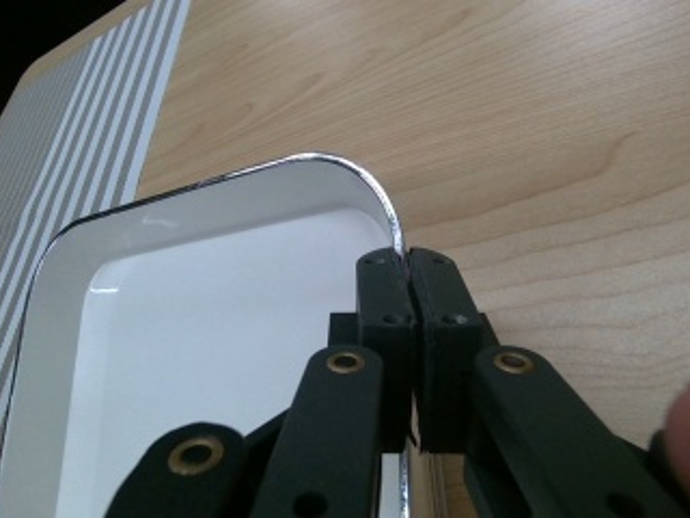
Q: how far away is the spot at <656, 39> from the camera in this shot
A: The depth is 16.3 centimeters.
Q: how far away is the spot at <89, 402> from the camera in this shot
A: The depth is 18.3 centimeters.
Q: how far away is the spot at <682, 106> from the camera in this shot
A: The depth is 14.9 centimeters.
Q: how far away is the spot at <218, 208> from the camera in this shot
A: The depth is 16.8 centimeters.
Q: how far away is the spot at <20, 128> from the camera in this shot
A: The depth is 49.9 centimeters.
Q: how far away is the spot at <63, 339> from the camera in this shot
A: The depth is 18.8 centimeters.
